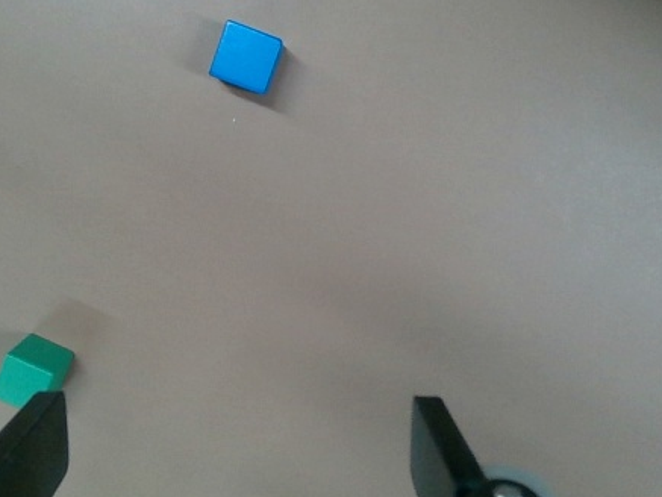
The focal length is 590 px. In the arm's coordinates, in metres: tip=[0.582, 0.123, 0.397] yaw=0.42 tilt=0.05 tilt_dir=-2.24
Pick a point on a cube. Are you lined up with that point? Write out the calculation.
Cube: at (35, 367)
Going straight down, the gripper lands at: (287, 200)
Offset right in the picture ≈ -0.230 m
Offset up in the picture ≈ -0.144 m
Picture right, in the arm's axes = (cos(yaw), sin(yaw)) = (cos(0.42), sin(0.42)) = (0.913, 0.408)
Picture up, in the arm's axes = (-sin(yaw), cos(yaw)) = (-0.408, 0.913)
Move = offset right · picture right + offset up · picture up = -0.230 · (0.913, 0.408) + (-0.144) · (-0.408, 0.913) = (-0.151, -0.225) m
Target = tip + move = (0.582, 0.123) + (-0.151, -0.225) = (0.431, -0.102) m
Distance to move = √((-0.151)² + (-0.225)²) = 0.271 m
Lined up (within 0.02 m)? 0.271 ≥ 0.02, so no
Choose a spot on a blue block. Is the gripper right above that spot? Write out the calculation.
Blue block: at (247, 53)
Going straight down, the gripper lands at: (287, 200)
Offset right in the picture ≈ -0.030 m
Offset up in the picture ≈ 0.133 m
Picture right, in the arm's axes = (cos(yaw), sin(yaw)) = (cos(0.42), sin(0.42)) = (0.913, 0.408)
Picture up, in the arm's axes = (-sin(yaw), cos(yaw)) = (-0.408, 0.913)
Move = offset right · picture right + offset up · picture up = -0.030 · (0.913, 0.408) + 0.133 · (-0.408, 0.913) = (-0.082, 0.109) m
Target = tip + move = (0.582, 0.123) + (-0.082, 0.109) = (0.500, 0.232) m
Distance to move = √((-0.082)² + 0.109²) = 0.136 m
Lined up (within 0.02 m)? 0.136 ≥ 0.02, so no
